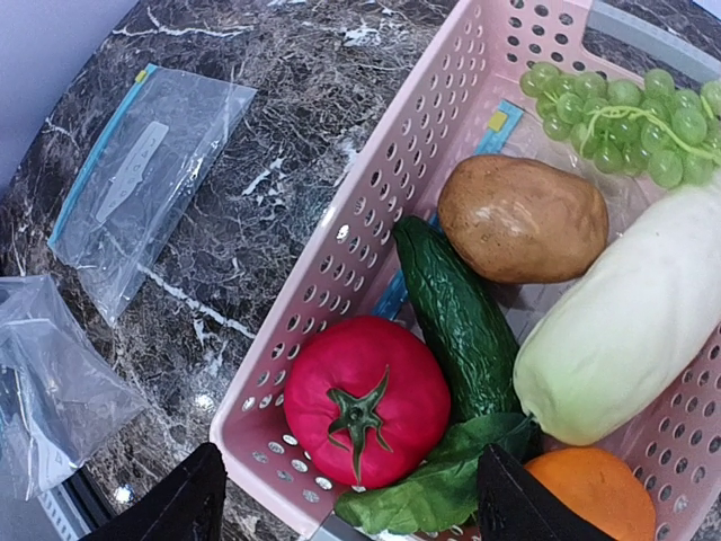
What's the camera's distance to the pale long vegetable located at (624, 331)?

4.7 inches

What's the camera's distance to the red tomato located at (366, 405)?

6.0 inches

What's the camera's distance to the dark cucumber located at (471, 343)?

6.8 inches

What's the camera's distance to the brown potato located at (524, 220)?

6.3 inches

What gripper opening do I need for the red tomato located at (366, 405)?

2.8 inches

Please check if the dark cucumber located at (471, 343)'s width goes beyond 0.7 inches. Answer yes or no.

Yes

